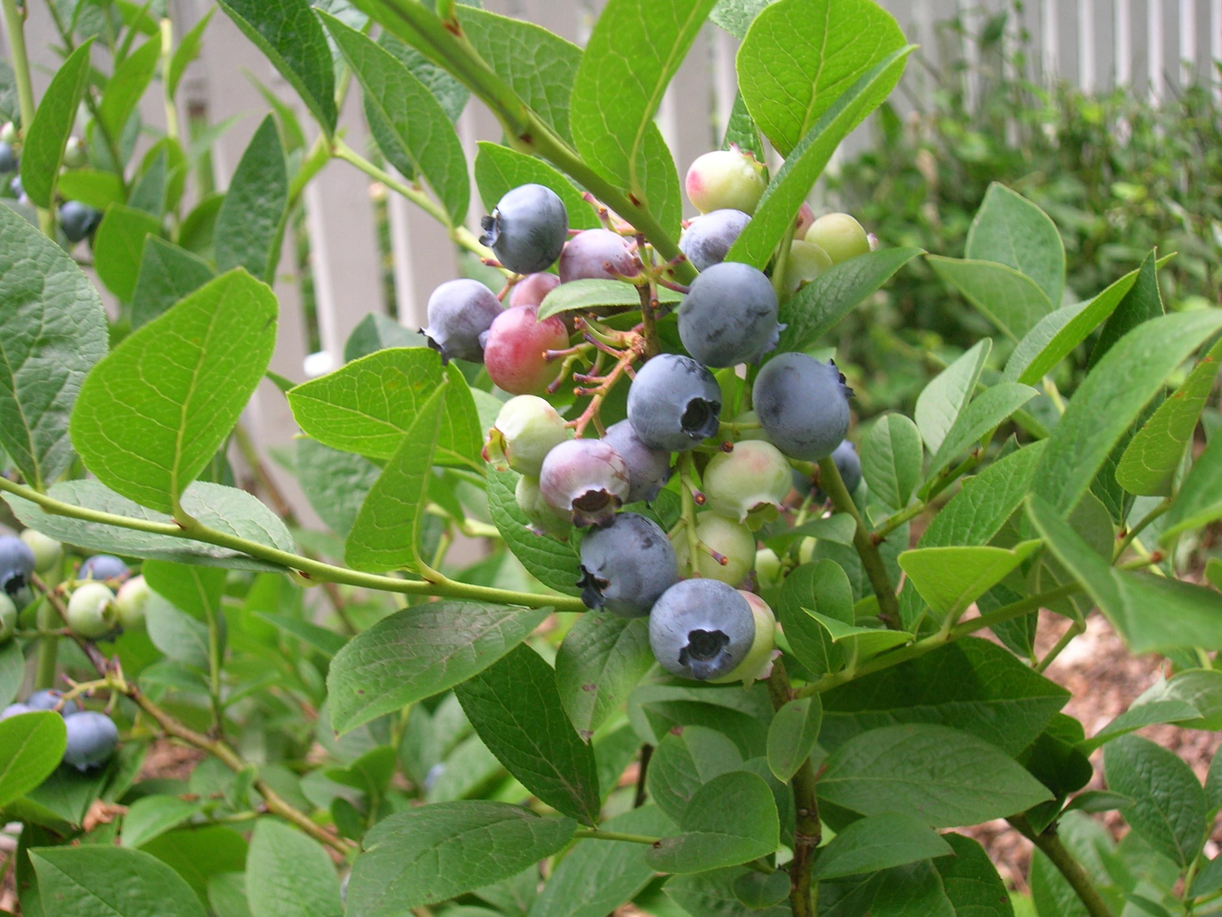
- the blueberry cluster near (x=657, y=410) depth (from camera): 8 in
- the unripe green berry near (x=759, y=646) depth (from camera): 9 in
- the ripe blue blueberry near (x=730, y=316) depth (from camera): 8 in
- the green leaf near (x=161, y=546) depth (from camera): 9 in
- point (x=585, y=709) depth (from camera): 9 in
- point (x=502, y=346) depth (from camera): 9 in
